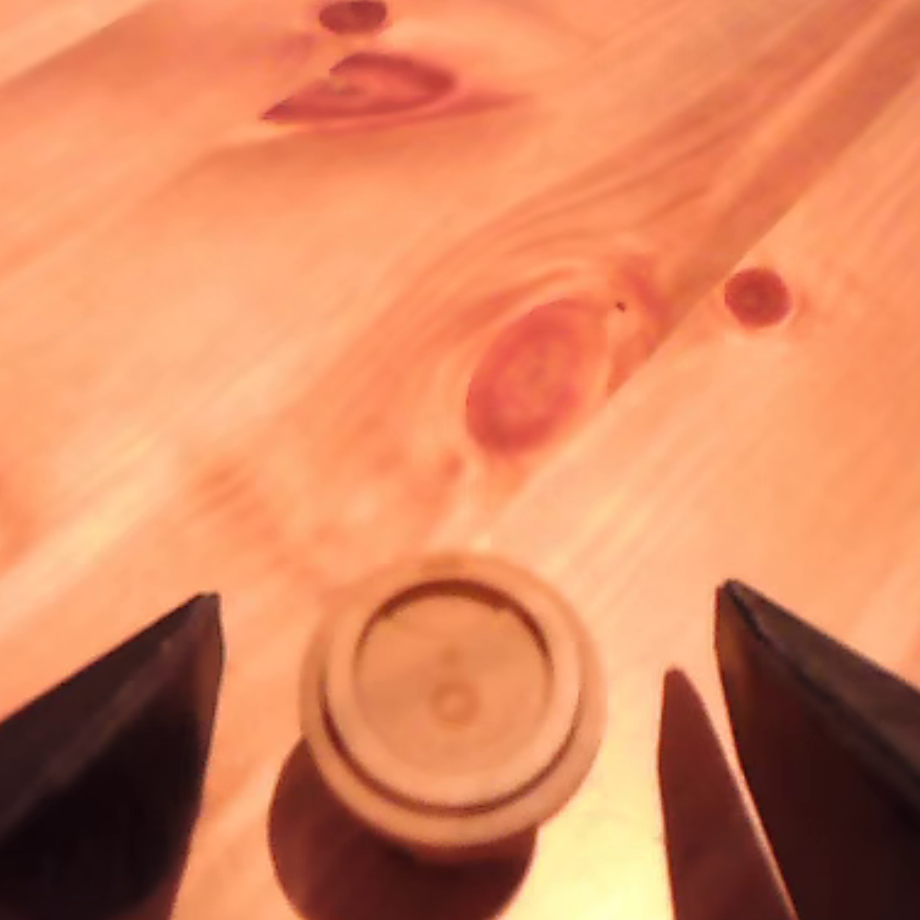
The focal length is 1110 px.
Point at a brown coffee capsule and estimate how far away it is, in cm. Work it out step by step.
Pixel: (452, 679)
Endpoints: (348, 809), (558, 599)
Size in the image = sqrt((558 - 348)^2 + (809 - 599)^2) = 297 px
True size ≈ 2.9 cm
Depth = focal length * true size / size in the image = 1110 * 2.9 / 297 = 10.8 cm
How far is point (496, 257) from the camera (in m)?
0.188
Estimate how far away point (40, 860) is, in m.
0.088
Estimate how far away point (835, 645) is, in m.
0.111
